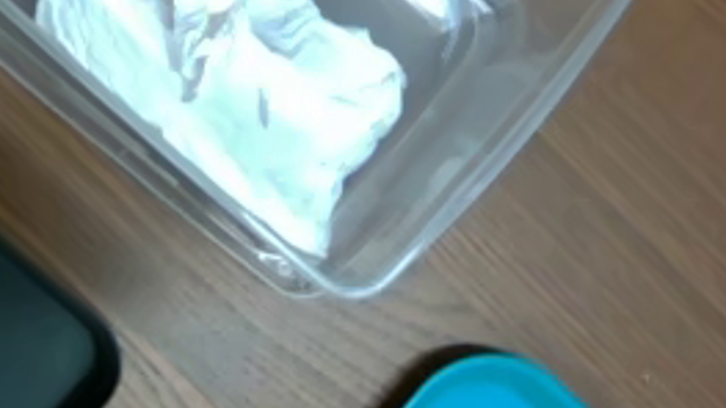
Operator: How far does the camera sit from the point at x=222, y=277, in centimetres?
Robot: 42.8 centimetres
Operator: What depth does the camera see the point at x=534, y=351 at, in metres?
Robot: 0.477 metres
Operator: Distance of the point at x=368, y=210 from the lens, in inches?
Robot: 16.6 inches
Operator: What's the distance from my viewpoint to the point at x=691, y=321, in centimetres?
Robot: 50.5 centimetres
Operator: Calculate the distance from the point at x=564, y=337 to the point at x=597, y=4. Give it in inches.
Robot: 7.2 inches
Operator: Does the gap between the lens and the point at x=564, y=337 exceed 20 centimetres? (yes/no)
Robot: yes
